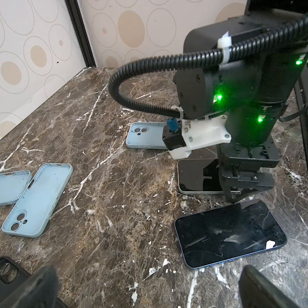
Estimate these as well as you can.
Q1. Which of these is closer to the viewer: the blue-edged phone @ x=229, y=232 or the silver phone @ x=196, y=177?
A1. The blue-edged phone, it seems.

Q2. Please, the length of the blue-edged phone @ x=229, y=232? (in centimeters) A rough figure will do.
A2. Roughly 15 cm at its longest.

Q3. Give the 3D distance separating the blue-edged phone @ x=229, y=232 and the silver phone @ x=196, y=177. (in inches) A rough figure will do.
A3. Straight line: 4 in.

